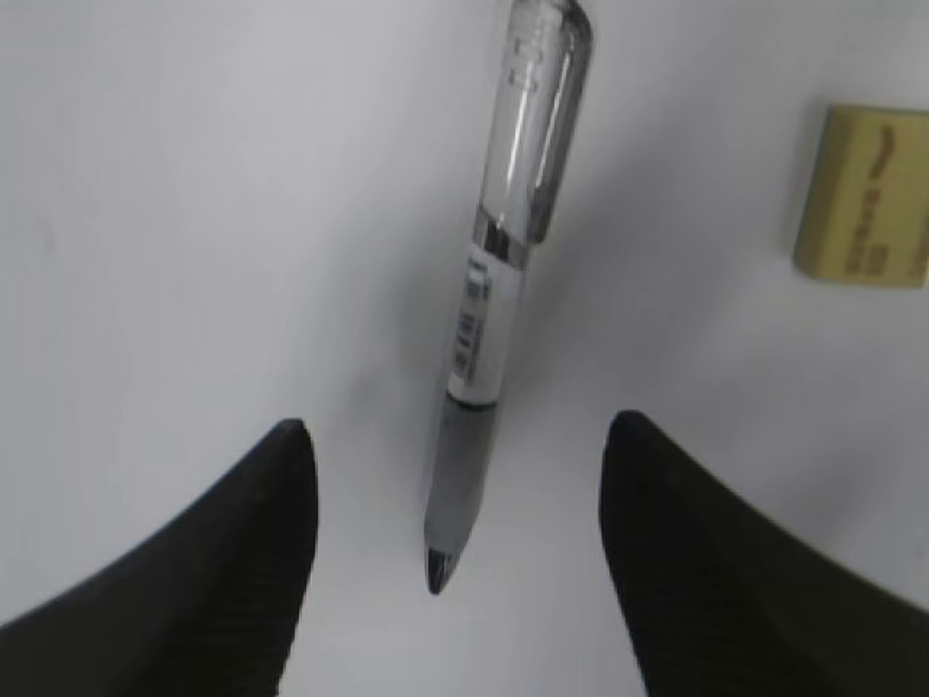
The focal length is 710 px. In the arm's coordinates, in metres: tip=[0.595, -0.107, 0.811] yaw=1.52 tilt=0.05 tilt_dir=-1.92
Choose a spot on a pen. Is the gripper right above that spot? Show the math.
Pen: pixel (494, 305)
Going straight down, the gripper lands at: (464, 389)
Offset right in the picture ≈ 0.006 m
Offset up in the picture ≈ 0.018 m
Picture right, in the arm's axes = (cos(yaw), sin(yaw)) = (cos(1.52), sin(1.52)) = (0.051, 0.999)
Picture up, in the arm's axes = (-sin(yaw), cos(yaw)) = (-0.999, 0.051)
Move = offset right * picture right + offset up * picture up = 0.006 * (0.051, 0.999) + 0.018 * (-0.999, 0.051) = (-0.018, 0.007) m
Goal = tip + move = (0.595, -0.107) + (-0.018, 0.007) = (0.577, -0.100) m
Length of the move = sqrt((-0.018)^2 + 0.007^2) = 0.019 m
Lined up (within 0.02 m)? 0.019 < 0.02, so yes
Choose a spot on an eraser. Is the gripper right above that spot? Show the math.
Eraser: pixel (862, 192)
Going straight down, the gripper lands at: (464, 389)
Offset right in the picture ≈ 0.072 m
Offset up in the picture ≈ 0.042 m
Picture right, in the arm's axes = (cos(yaw), sin(yaw)) = (cos(1.52), sin(1.52)) = (0.051, 0.999)
Picture up, in the arm's axes = (-sin(yaw), cos(yaw)) = (-0.999, 0.051)
Move = offset right * picture right + offset up * picture up = 0.072 * (0.051, 0.999) + 0.042 * (-0.999, 0.051) = (-0.038, 0.074) m
Goal = tip + move = (0.595, -0.107) + (-0.038, 0.074) = (0.557, -0.033) m
Length of the move = sqrt((-0.038)^2 + 0.074^2) = 0.083 m
Lined up (within 0.02 m)? 0.083 >= 0.02, so no
